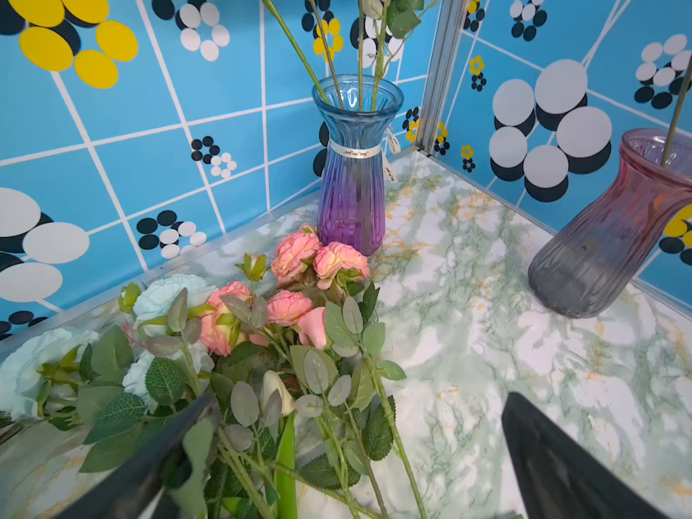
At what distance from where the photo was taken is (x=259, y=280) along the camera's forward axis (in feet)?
1.289

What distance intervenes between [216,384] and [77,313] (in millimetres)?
252

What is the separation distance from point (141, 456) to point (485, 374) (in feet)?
1.197

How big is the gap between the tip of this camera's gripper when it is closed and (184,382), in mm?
247

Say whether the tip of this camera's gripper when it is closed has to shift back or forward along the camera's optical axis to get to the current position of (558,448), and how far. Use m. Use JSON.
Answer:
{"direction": "back", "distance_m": 0.027}

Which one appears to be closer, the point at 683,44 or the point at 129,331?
the point at 129,331

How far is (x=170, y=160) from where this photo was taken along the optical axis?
15.54 inches

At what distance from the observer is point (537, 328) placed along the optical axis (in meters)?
0.391

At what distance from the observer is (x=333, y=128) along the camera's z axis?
1.007ft

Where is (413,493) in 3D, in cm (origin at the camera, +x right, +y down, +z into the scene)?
(6.4, 20.5, 28.2)

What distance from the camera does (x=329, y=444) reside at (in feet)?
0.911

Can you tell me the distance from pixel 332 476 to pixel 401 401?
0.100 meters

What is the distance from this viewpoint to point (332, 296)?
367mm

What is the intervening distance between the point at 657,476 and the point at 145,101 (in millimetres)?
668

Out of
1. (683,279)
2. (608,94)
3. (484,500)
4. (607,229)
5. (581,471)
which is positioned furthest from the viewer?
(683,279)

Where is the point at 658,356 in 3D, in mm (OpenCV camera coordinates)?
(406, 118, 370)

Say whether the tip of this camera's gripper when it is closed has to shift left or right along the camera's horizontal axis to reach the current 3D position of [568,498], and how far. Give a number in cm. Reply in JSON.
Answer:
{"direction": "right", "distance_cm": 4.9}

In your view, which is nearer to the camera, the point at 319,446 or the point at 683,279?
the point at 319,446

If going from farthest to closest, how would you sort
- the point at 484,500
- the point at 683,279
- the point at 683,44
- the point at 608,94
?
the point at 683,279 > the point at 608,94 > the point at 683,44 > the point at 484,500

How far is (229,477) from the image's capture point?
26.4 centimetres

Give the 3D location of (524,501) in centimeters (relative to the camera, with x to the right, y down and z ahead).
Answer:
(5.1, 6.4, 8.4)

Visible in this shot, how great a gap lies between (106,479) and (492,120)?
701mm

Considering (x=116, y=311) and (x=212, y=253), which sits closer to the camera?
(x=116, y=311)

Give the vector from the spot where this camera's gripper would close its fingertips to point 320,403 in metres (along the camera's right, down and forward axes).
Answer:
(-0.028, 0.087, 0.197)

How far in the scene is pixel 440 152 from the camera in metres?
0.720

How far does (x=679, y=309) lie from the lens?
16.42 inches

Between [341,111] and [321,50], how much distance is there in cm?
22.1
